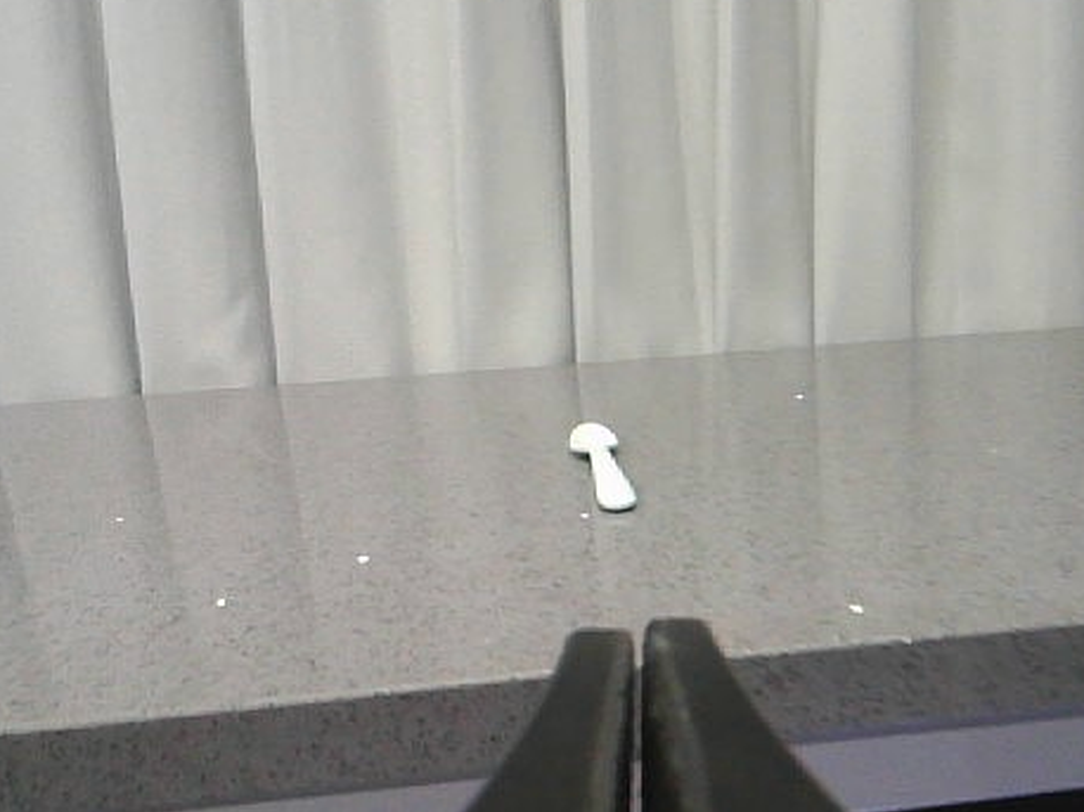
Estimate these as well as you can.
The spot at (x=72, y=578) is zero centimetres above the counter.
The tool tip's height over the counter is sixteen centimetres.
